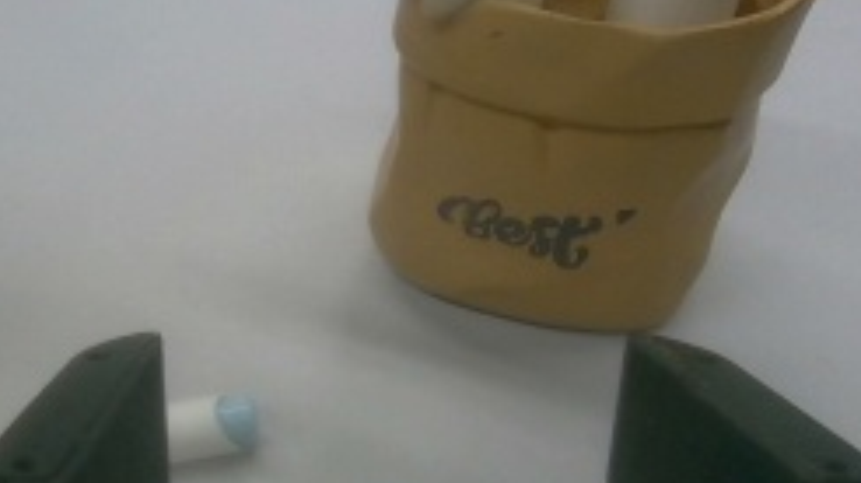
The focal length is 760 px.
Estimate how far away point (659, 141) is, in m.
0.138
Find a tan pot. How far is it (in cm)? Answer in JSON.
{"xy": [565, 159], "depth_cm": 14.4}
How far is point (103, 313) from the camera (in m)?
0.203
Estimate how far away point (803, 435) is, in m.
0.073
